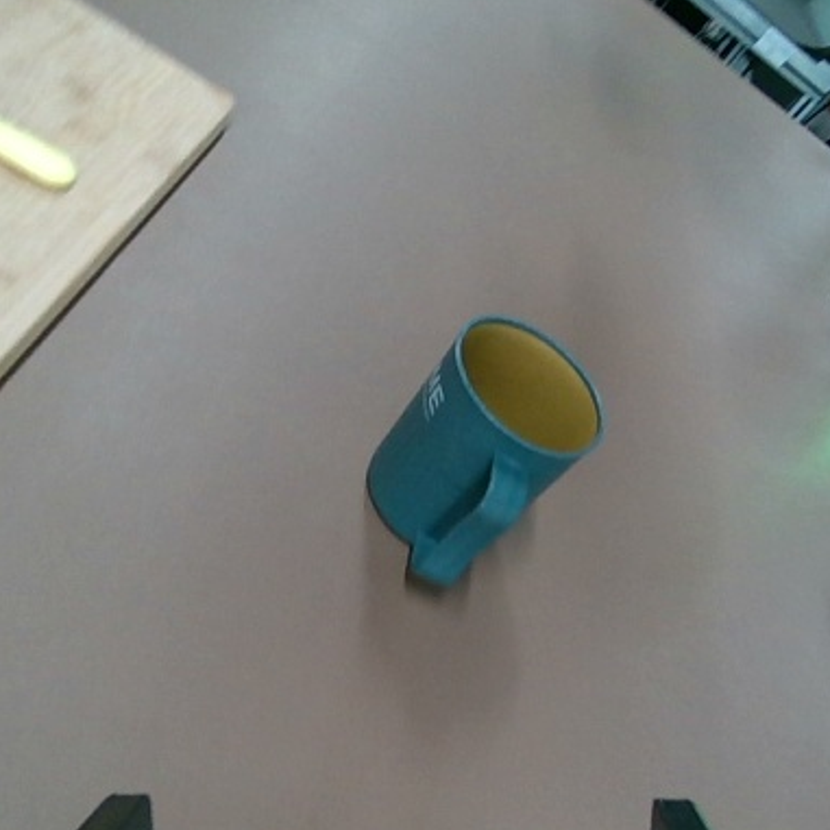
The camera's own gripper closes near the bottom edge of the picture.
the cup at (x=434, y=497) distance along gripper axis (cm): 23
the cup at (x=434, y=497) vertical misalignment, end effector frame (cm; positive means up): 4
